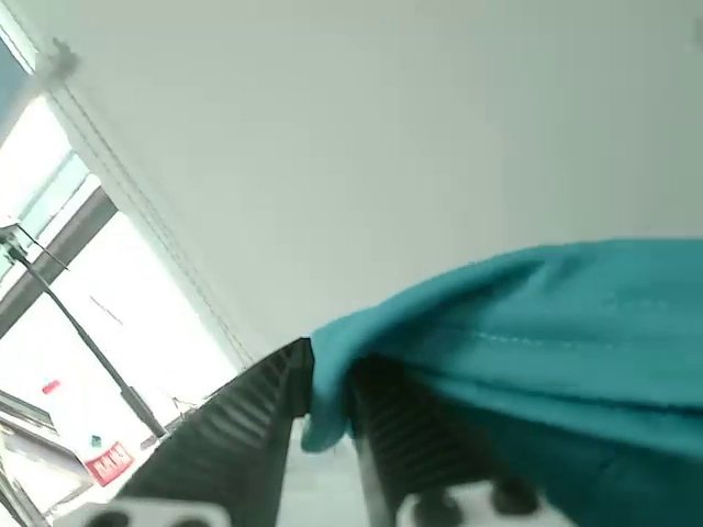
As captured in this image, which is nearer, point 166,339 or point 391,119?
point 391,119

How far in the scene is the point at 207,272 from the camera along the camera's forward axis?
26.77 inches

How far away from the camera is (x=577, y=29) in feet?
1.481

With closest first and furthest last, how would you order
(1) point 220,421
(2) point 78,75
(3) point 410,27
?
(1) point 220,421 → (3) point 410,27 → (2) point 78,75

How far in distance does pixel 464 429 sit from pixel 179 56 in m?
0.610

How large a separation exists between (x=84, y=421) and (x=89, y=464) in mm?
78

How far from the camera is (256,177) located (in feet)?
1.995

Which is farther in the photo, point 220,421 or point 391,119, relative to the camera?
point 391,119

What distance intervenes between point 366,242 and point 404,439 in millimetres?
497

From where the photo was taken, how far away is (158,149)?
642 mm

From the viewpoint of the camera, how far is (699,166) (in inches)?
18.07

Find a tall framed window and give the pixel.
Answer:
[52, 310]

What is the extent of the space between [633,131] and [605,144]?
25mm

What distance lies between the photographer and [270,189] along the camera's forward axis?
1.990 ft

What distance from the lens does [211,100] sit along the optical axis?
0.596 metres

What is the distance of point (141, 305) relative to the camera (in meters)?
0.986

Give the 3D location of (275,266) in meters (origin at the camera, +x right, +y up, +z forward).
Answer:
(-0.096, -0.002, 0.640)

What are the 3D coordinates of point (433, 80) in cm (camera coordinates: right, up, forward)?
(8.5, 18.7, 50.6)
